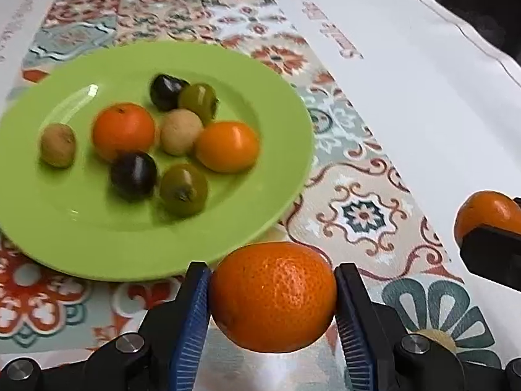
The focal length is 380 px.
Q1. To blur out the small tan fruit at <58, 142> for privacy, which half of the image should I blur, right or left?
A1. left

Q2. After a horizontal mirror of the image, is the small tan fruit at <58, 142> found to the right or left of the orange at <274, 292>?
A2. right

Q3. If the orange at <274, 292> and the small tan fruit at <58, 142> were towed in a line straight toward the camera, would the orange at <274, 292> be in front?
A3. yes

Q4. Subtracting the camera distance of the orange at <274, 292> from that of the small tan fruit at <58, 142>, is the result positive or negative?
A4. positive

